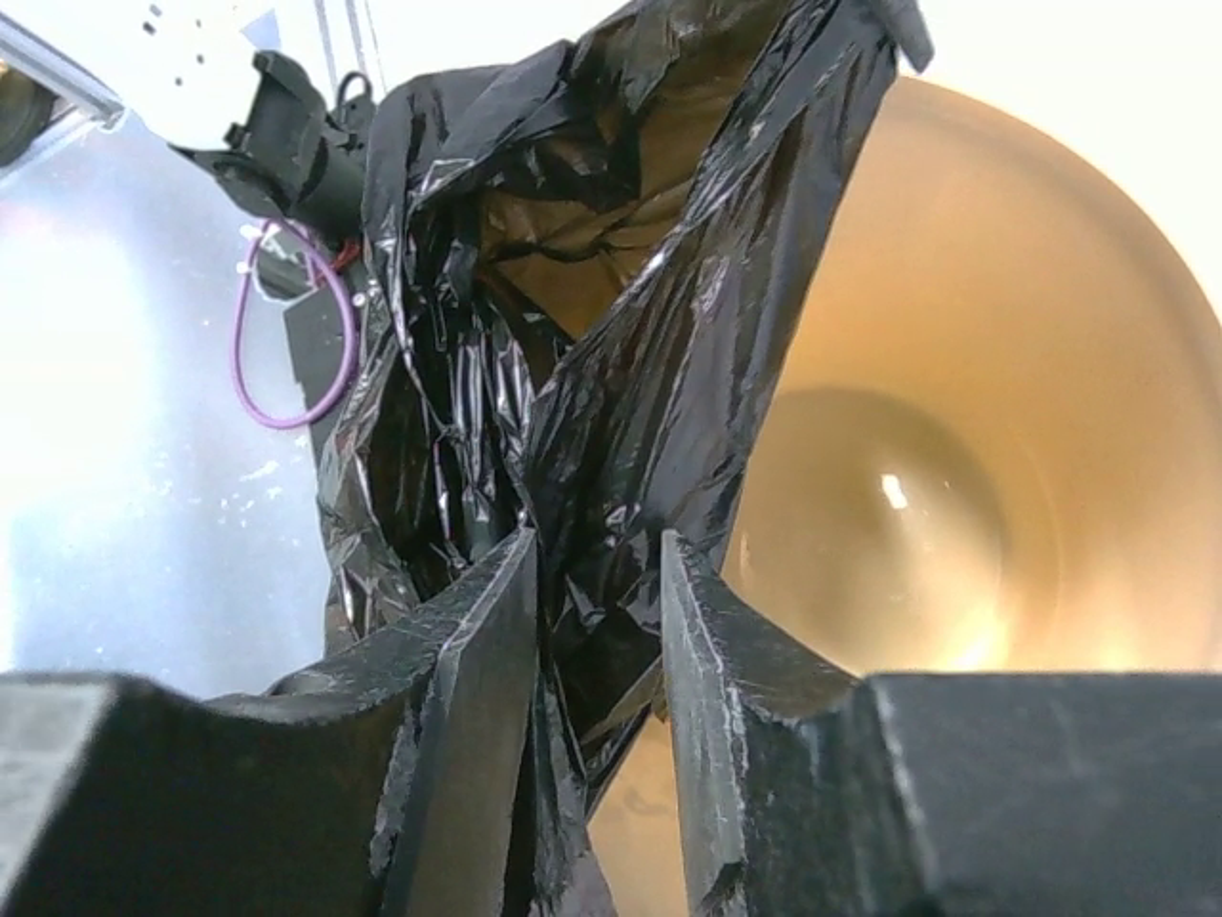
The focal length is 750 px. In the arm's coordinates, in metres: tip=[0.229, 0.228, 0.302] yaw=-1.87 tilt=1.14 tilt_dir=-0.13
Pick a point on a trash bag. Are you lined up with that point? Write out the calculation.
Trash bag: at (600, 214)
Where the gripper would land if lowered straight down: (598, 547)
Gap right in the picture ≈ -0.004 m
Gap up in the picture ≈ 0.078 m
Picture right, in the arm's axes = (cos(yaw), sin(yaw)) = (cos(-1.87), sin(-1.87)) = (-0.295, -0.956)
Picture up, in the arm's axes = (-sin(yaw), cos(yaw)) = (0.956, -0.295)
Move = gap right * picture right + gap up * picture up = -0.004 * (-0.295, -0.956) + 0.078 * (0.956, -0.295) = (0.076, -0.019) m
Target = tip + move = (0.229, 0.228) + (0.076, -0.019) = (0.305, 0.209) m
Distance to move = sqrt(0.076^2 + (-0.019)^2) = 0.078 m
Lined up (within 0.02 m)? 0.078 >= 0.02, so no
